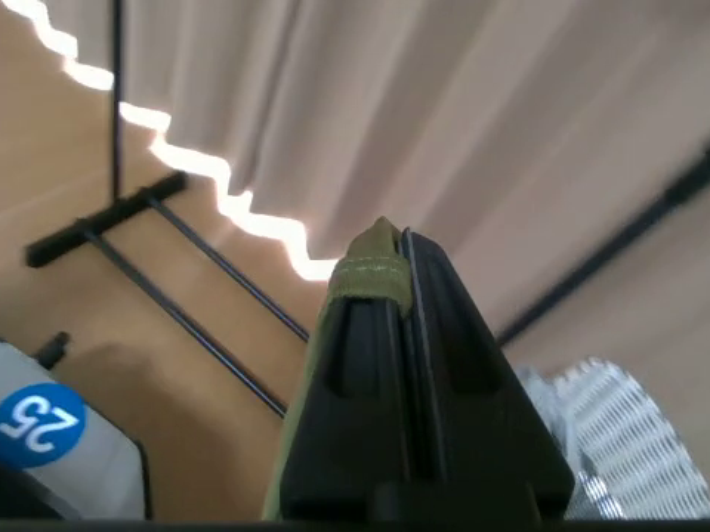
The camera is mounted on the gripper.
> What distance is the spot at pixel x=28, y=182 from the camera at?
40.2 inches
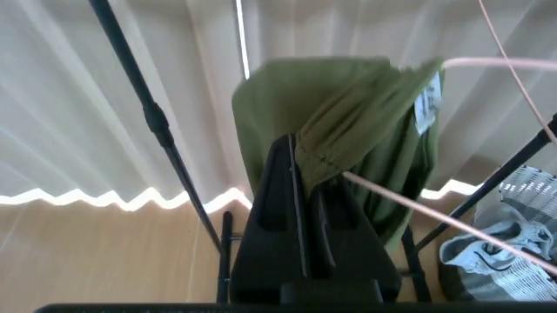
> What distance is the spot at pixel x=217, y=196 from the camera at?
50.8 inches
